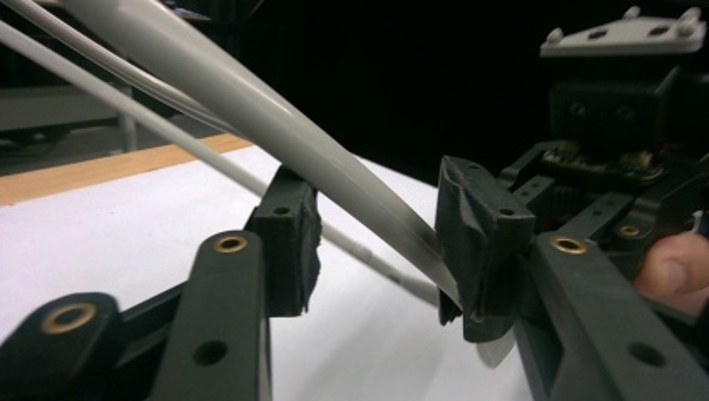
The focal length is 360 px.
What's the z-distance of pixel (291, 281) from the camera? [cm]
8.5
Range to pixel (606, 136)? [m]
0.174
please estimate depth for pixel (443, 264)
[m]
0.131
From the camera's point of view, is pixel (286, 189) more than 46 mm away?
Yes.
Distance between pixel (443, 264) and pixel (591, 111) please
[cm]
11.4
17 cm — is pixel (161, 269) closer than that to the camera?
No.
